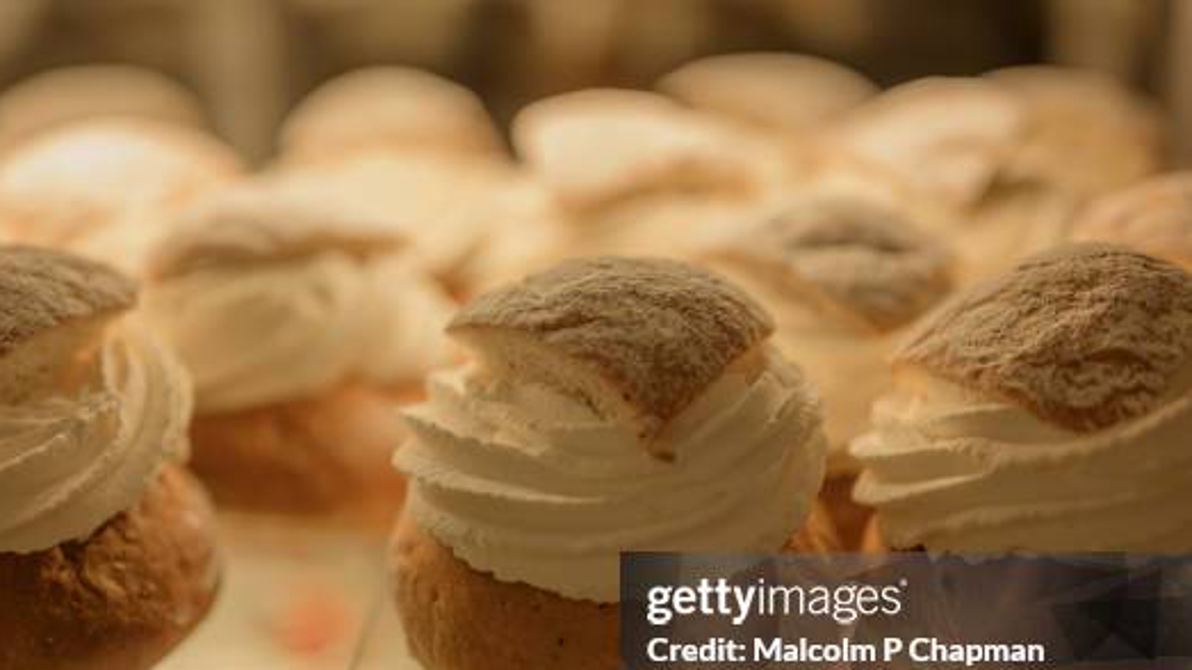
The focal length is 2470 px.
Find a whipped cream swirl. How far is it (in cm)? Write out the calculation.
Position in the image: (607, 477)
Opposite edges: (411, 486), (821, 468)
Apparent span = sqrt((821 - 411)**2 + (486 - 468)**2) = 410 px
Physical span ~ 8.0 cm
Distance = focal length * physical span / apparent span = 2470 * 8.0 / 410 = 48.2 cm
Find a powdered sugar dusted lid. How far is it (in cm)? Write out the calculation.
Position in the image: (618, 333)
Opposite edges: (450, 327), (762, 340)
Apparent span = sqrt((762 - 450)**2 + (340 - 327)**2) = 312 px
Physical span ~ 6.1 cm
Distance = focal length * physical span / apparent span = 2470 * 6.1 / 312 = 48.3 cm
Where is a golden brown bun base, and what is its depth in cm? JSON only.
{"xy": [539, 641], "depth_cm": 48.0}
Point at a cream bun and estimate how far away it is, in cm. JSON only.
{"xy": [593, 477], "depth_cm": 47.9}
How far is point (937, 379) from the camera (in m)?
0.489
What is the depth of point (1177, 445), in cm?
46.5
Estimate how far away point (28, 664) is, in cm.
49.3
